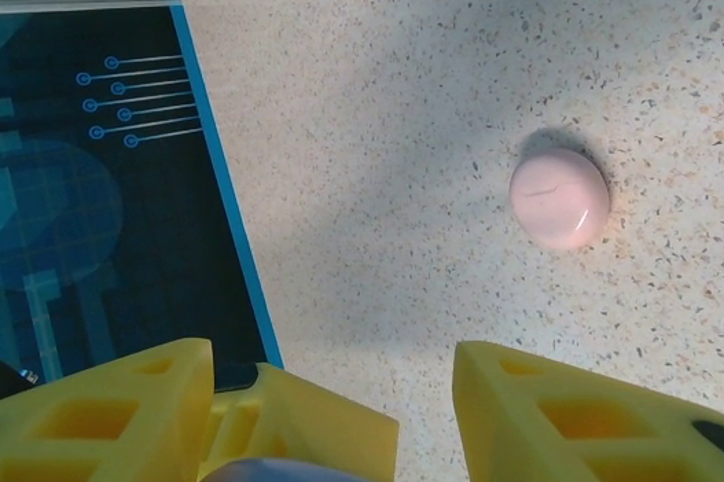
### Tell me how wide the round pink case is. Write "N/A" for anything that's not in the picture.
Roughly 4.5 centimetres.

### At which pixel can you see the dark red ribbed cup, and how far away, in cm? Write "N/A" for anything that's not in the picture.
N/A

